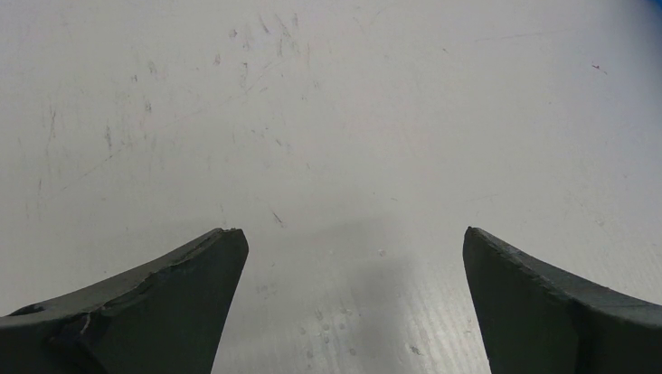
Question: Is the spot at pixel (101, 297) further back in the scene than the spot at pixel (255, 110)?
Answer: No

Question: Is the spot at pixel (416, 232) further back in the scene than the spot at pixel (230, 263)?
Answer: Yes

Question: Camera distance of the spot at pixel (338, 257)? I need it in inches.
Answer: 8.2

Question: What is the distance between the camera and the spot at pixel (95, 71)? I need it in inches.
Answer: 9.3

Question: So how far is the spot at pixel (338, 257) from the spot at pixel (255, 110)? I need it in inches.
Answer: 3.9

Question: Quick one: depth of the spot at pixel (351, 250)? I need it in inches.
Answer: 8.2

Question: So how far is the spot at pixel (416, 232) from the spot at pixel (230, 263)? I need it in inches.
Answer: 4.3

